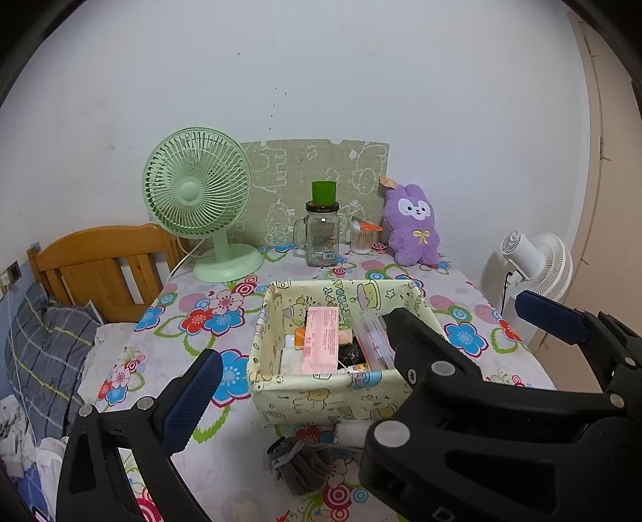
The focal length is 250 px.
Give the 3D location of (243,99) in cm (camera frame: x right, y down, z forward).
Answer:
(-19.7, -44.6, 46.3)

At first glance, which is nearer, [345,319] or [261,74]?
[345,319]

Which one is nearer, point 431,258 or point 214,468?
point 214,468

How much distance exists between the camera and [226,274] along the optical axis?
19.98 inches

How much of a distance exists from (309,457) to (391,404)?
9.7 cm

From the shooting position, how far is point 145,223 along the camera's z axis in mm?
577

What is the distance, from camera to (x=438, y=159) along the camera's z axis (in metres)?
0.584

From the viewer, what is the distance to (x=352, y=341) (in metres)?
0.294

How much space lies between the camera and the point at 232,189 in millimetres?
387

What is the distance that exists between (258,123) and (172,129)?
0.240 m

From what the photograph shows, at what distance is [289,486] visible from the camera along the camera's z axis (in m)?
0.169

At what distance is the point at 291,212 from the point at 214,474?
59.6cm

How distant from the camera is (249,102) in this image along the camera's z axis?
18.50 inches

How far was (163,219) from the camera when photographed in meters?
0.389

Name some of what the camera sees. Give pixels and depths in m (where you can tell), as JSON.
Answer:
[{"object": "pink packet", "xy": [321, 339], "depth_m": 0.277}, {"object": "cotton-swab tub", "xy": [363, 237], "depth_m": 0.600}, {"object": "yellow cartoon-print fabric basket", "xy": [321, 392], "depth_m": 0.198}, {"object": "purple plush bunny", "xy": [413, 227], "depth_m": 0.551}, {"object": "green desk fan", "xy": [199, 193], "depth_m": 0.364}, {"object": "wooden bed headboard", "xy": [104, 269]}]

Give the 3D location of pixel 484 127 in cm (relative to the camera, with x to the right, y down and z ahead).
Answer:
(49.0, -47.0, 52.7)

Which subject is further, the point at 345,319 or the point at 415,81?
the point at 415,81

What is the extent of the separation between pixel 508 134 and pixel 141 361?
1108 mm
